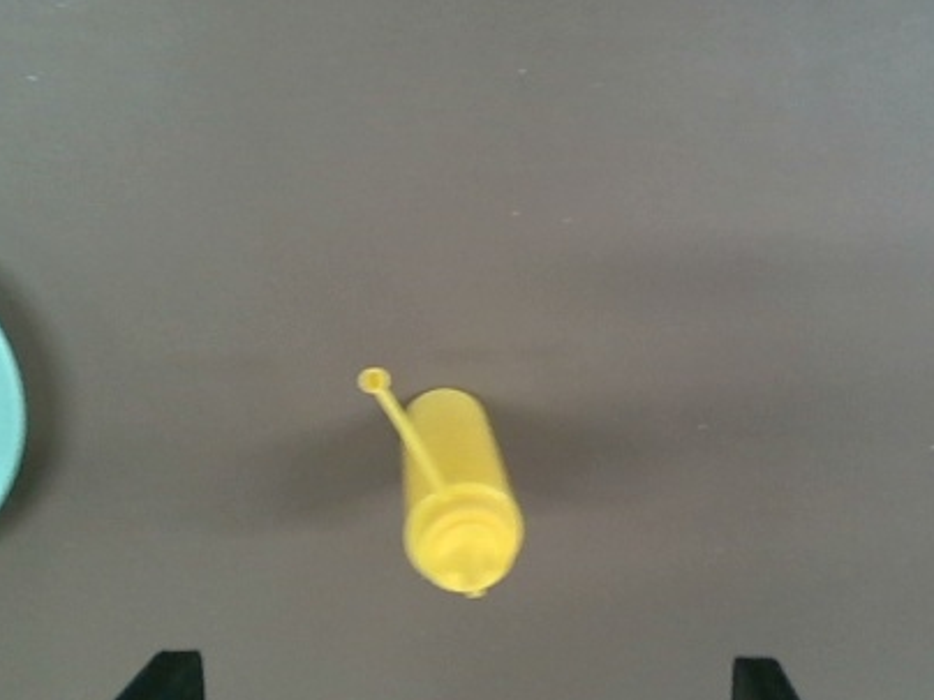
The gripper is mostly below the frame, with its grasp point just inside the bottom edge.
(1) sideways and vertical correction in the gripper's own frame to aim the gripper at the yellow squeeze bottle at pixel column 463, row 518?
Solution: left by 1.7 cm and down by 3.0 cm
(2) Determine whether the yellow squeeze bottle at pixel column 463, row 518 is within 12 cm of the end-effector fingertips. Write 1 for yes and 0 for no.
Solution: 0
